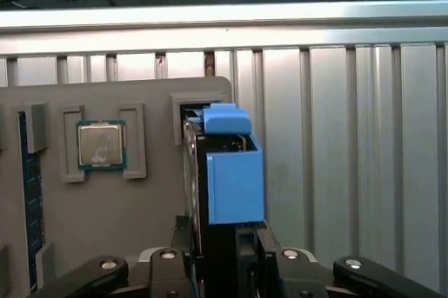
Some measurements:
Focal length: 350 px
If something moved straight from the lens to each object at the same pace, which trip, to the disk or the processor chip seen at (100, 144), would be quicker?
the disk
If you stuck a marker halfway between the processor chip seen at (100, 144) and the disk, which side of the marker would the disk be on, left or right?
right
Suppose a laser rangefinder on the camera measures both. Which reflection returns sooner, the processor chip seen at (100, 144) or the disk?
the disk
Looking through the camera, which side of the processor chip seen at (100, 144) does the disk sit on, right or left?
right
